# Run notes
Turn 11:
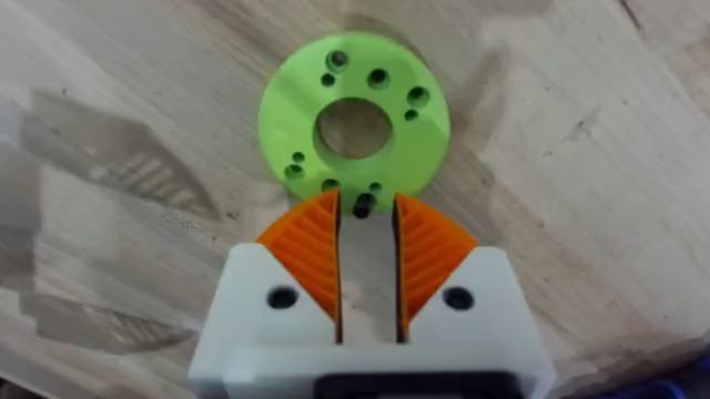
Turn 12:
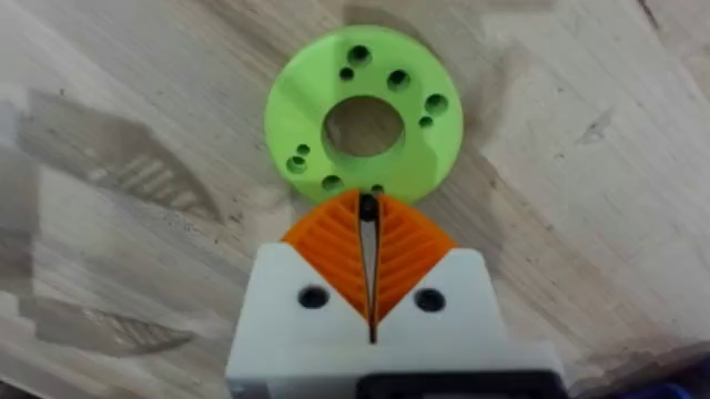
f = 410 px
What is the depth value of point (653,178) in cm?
21.1
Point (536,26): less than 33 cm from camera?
yep
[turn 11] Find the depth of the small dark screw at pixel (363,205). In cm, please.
19.7
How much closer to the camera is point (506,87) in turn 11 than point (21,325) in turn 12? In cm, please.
7.7
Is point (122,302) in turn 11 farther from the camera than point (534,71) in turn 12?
yep
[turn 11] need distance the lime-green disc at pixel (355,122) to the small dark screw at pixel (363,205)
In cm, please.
4.2
